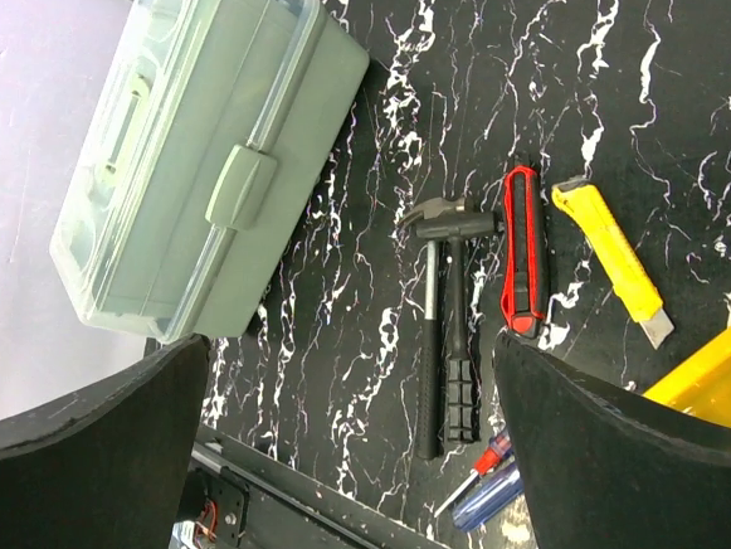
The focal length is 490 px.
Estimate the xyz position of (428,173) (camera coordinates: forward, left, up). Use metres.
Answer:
(0.510, -0.065, 0.104)

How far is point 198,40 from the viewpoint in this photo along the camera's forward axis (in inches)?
17.93

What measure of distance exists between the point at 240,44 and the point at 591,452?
0.492m

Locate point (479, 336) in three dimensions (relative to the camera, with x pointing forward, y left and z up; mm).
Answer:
(442, -102, -56)

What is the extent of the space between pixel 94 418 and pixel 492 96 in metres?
0.469

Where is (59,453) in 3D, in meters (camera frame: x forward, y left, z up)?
(0.072, 0.046, -0.027)

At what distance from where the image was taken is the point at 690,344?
1.105 feet

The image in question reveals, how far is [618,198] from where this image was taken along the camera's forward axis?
1.259ft

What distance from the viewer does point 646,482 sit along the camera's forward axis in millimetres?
71

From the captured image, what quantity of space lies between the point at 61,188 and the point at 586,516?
2.961ft

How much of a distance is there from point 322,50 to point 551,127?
0.255 m

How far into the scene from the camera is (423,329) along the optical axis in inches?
18.45

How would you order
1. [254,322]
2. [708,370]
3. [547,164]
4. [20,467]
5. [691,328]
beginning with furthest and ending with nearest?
[254,322] > [547,164] > [691,328] > [708,370] > [20,467]

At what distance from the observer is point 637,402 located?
9.1 centimetres

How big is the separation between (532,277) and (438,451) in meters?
0.181

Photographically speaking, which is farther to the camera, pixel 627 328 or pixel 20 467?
pixel 627 328

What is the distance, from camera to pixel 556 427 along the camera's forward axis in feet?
0.336

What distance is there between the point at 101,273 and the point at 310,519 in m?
0.349

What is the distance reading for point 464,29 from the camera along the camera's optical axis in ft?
1.671

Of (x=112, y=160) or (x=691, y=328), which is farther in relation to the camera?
(x=112, y=160)

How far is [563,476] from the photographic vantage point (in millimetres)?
100

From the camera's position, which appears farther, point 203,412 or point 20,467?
point 203,412

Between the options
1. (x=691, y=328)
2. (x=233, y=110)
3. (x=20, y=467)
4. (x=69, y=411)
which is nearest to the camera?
(x=20, y=467)
